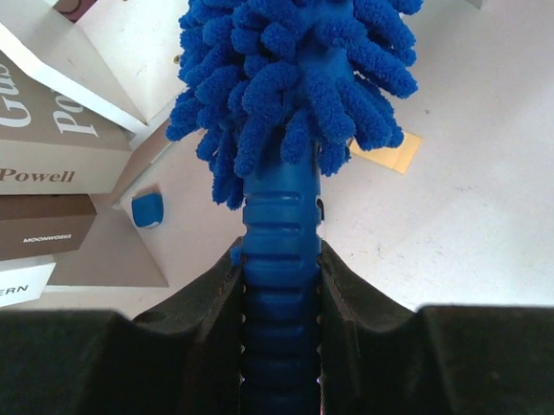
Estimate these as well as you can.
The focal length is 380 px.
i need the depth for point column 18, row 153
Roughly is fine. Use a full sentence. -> Point column 18, row 153 is at a depth of 21cm.
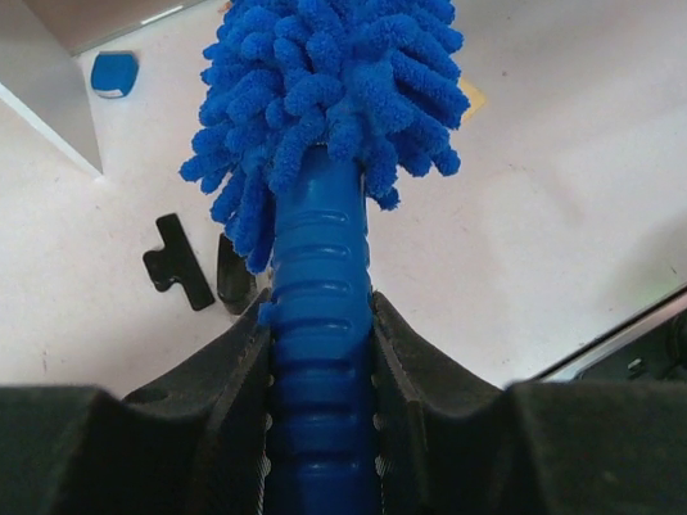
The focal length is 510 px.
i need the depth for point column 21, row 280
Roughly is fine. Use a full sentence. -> Point column 21, row 280 is at a depth of 47cm.
